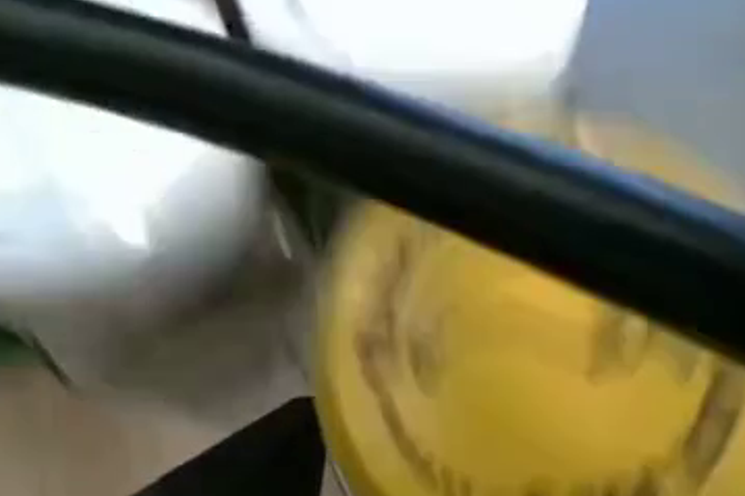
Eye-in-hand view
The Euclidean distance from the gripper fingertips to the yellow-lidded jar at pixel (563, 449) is 47 mm.
